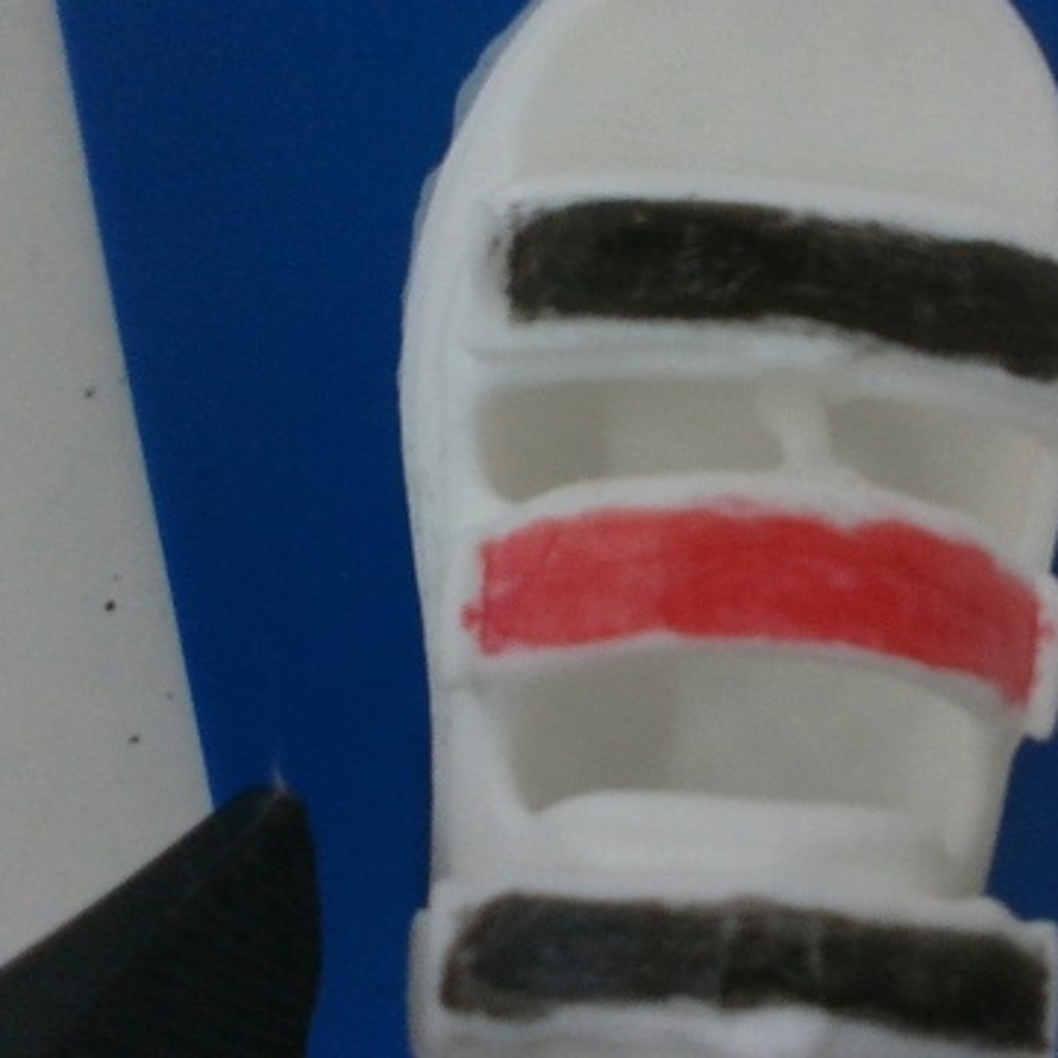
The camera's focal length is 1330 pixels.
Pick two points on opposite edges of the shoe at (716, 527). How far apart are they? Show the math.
Actual size ≈ 4.9 cm
Opposite edges: (412, 527), (1056, 527)
Size in the image = 1056 - 412 = 644 px
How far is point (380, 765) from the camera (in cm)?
13.0
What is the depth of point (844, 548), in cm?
8.8
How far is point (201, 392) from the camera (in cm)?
12.1
